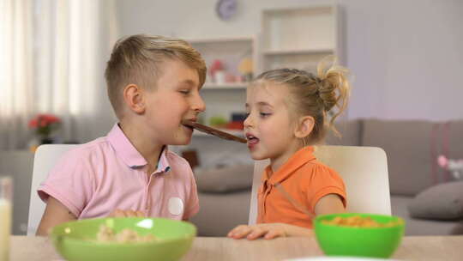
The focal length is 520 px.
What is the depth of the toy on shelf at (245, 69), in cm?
456.6
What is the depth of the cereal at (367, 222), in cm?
74.7
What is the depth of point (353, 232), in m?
0.686
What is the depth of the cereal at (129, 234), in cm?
70.6
